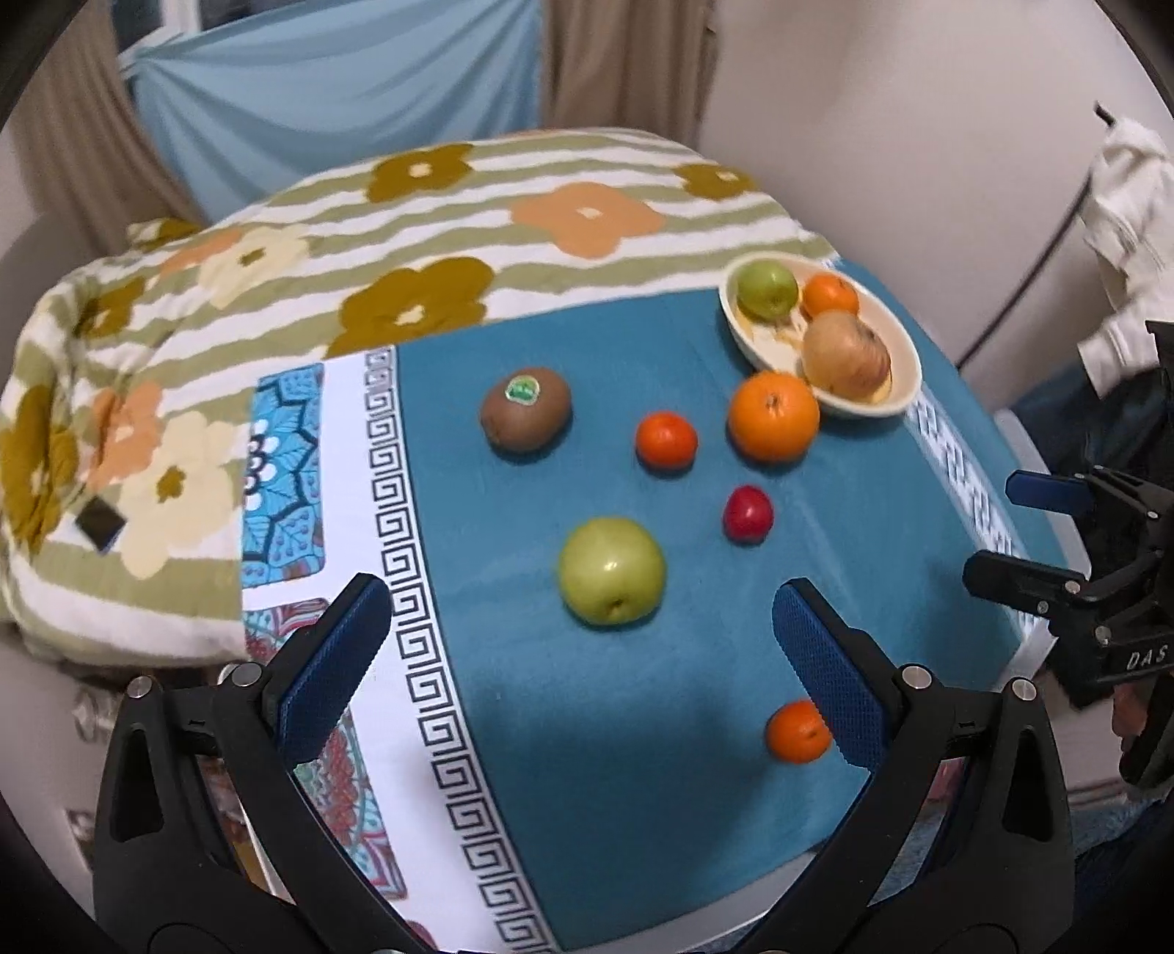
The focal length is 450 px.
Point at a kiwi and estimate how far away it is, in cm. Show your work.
Location: (527, 405)
Opposite edges: (487, 437), (566, 384)
Apparent size = √((566 − 487)² + (437 − 384)²) = 95 px
Actual size ≈ 6.0 cm
Distance from the camera = focal length × actual size ÷ apparent size = 450 × 6.0 ÷ 95 = 28.4 cm
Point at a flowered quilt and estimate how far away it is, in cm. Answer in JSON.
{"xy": [197, 501], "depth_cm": 41.2}
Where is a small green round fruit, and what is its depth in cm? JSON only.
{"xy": [768, 289], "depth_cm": 33.7}
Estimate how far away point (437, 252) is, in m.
0.70
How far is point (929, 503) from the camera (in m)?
0.28
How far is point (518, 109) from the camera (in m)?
1.19
